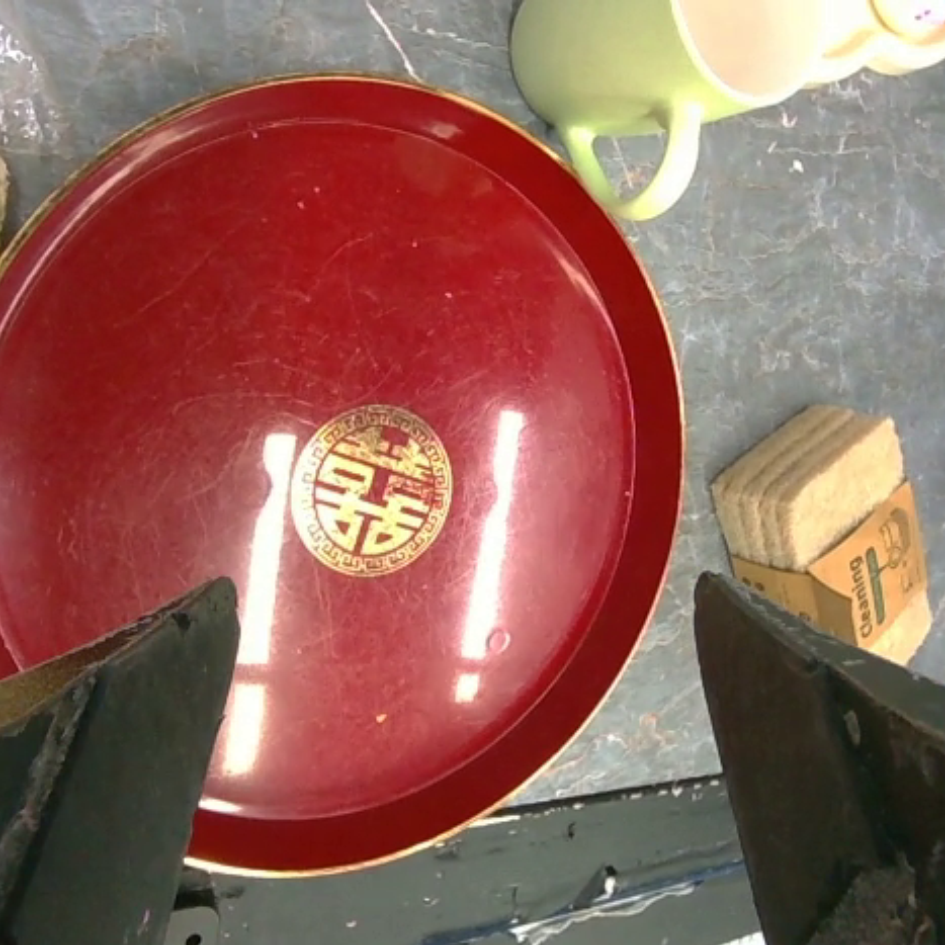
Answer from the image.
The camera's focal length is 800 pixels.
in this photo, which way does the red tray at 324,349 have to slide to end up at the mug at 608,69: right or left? Right.
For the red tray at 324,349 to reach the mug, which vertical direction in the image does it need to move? Up.
